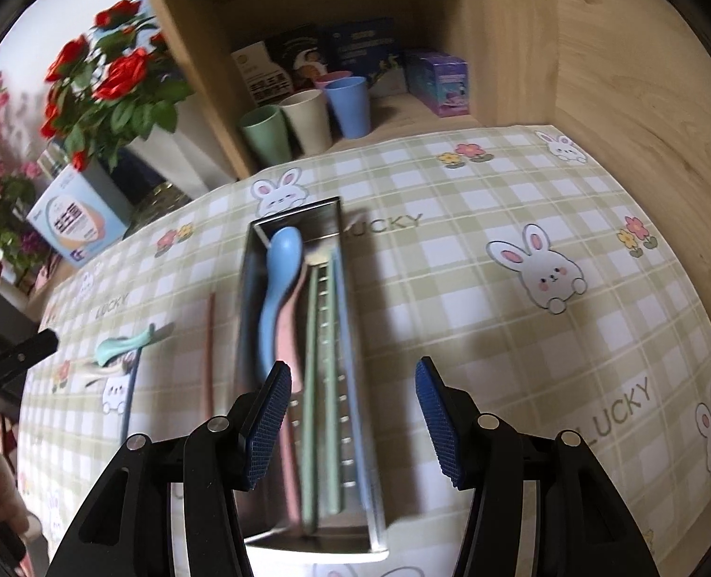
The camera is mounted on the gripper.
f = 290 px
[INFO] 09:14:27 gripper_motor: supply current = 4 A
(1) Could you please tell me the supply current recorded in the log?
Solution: It is 4 A.
(2) What distance is the surface at x=361, y=106 from the camera at? Round it. Answer in a sentence.
Solution: The surface at x=361, y=106 appears at a camera distance of 42 cm.
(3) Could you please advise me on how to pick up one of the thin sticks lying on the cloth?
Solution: Please grip it gently near its middle so that it stays balanced and doesn't roll away.
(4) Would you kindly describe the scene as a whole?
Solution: A robot gripper with black jaws reaches over a table covered with a checked cloth that has rabbits, flowers and the word "LUCKY" on it. A long metal tray on the table holds colourful utensils, and a few more lie on the cloth to its left. Behind it are a wooden shelf with cups and boxes, and some red flowers.
(5) Less than 60 cm between the lens and the surface at x=260, y=206? (yes/no)
Solution: Yes.
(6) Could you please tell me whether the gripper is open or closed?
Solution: The gripper is open, with its two jaws held apart.
(7) Along the viewing direction, how far away is the blue spoon @ x=280, y=267? Round it. Answer in a sentence.
Solution: The distance from the camera to the blue spoon @ x=280, y=267 is 26 cm.
